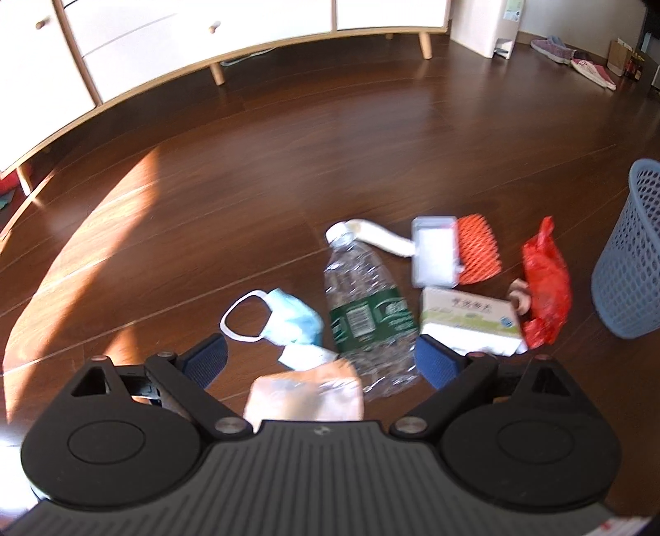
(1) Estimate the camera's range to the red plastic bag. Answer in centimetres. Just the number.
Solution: 31.4
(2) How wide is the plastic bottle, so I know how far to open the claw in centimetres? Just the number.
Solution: 9.1
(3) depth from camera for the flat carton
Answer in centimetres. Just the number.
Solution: 31.5
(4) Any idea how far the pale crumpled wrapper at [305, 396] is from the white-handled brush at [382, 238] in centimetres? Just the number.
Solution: 24.0
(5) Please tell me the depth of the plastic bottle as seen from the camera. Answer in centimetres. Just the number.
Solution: 34.8
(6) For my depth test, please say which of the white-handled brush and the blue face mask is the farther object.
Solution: white-handled brush
